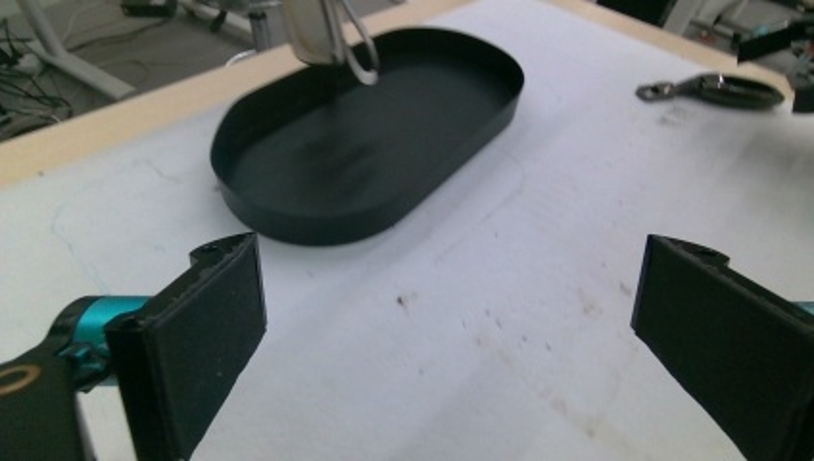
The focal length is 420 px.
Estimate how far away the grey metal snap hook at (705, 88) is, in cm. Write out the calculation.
Physical size ~ 13.2 cm
Opposite edges: (650, 84), (784, 96)
Apparent size = sqrt((784 - 650)**2 + (96 - 84)**2) = 135 px
Distance = focal length * physical size / apparent size = 420 * 13.2 / 135 = 41.1 cm
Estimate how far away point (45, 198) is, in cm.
27.7
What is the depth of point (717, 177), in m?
0.362
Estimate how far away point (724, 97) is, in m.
0.426
